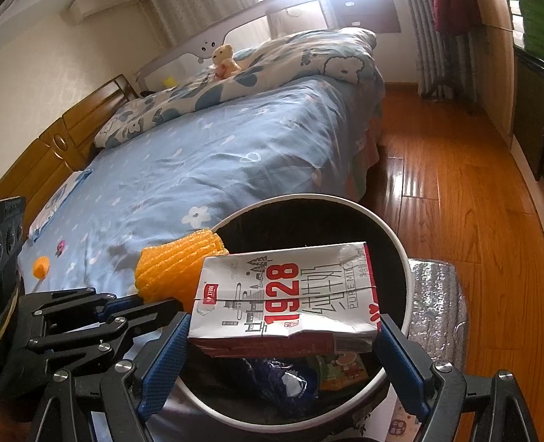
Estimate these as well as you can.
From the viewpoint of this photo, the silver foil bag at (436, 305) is 41.0 centimetres away.
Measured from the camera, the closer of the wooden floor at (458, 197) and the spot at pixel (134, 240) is the spot at pixel (134, 240).
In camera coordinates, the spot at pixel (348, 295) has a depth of 9.9 centimetres.
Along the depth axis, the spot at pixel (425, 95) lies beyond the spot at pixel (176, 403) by 134.0 centimetres.
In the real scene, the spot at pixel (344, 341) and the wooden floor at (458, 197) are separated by 104.2 centimetres, point to point.
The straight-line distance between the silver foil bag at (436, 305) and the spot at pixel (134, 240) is 57.4 centimetres.
